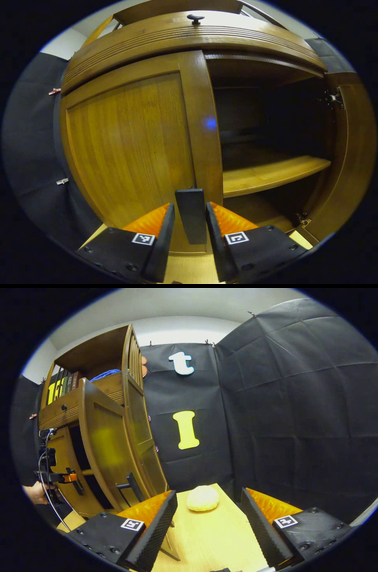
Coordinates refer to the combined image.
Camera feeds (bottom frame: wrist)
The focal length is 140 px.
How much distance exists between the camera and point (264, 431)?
0.868 ft

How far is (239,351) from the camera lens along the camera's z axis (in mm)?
278

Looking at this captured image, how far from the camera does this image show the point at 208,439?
0.365m

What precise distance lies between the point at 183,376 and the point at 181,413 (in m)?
0.128

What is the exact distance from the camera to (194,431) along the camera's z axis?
14.06 inches

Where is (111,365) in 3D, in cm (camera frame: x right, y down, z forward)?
(-20.2, -18.2, 25.8)

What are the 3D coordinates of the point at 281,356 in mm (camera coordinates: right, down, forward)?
(175, -169, 177)

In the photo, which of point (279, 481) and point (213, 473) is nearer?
point (279, 481)

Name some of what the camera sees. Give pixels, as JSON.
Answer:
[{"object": "light wooden table", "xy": [213, 536]}]

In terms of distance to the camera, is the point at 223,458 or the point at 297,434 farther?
the point at 223,458

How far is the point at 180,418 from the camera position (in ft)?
1.152

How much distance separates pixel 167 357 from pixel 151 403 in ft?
0.577

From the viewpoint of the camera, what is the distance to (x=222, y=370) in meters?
0.368

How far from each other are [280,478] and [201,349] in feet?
1.610

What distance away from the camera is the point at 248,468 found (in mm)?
322

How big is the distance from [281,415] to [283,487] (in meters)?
0.185

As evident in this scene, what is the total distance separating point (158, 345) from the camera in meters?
0.349

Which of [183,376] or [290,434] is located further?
[183,376]
